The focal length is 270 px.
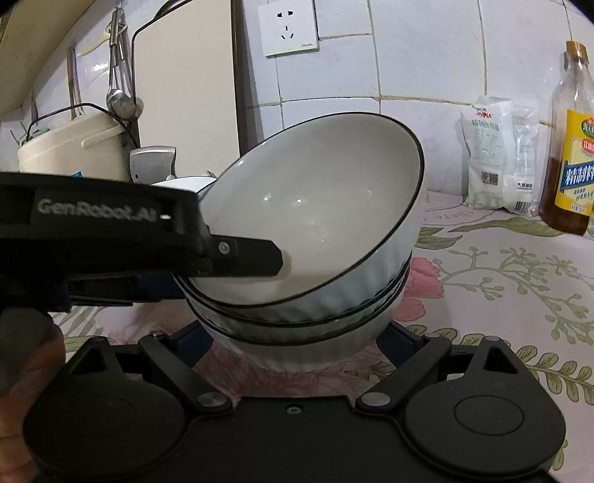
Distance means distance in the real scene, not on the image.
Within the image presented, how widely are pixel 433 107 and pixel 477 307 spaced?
10.97 inches

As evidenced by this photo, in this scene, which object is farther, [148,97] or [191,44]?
[148,97]

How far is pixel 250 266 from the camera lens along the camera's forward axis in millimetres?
108

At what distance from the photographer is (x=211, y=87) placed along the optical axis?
1.226ft

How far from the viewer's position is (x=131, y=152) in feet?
1.67

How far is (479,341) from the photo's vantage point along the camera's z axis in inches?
5.88

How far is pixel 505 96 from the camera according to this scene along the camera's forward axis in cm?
24.0

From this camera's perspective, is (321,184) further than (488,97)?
No

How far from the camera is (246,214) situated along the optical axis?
15.0 centimetres

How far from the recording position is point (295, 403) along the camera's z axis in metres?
0.06

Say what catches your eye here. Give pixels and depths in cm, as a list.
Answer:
- top bowl (308,219): 14.5 cm
- cream rice cooker (70,149): 37.4 cm
- white bag (496,152): 25.7 cm

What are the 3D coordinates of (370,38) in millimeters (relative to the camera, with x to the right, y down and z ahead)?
(105, -299, 279)

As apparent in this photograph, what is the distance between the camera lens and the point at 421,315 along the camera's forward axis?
0.18 metres

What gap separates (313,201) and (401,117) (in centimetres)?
28.5

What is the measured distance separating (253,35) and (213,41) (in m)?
0.07

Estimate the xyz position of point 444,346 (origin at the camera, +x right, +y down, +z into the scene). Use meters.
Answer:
(0.050, 0.029, 0.078)

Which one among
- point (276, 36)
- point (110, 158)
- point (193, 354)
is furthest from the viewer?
point (110, 158)

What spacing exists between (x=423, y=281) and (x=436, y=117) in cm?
25.1
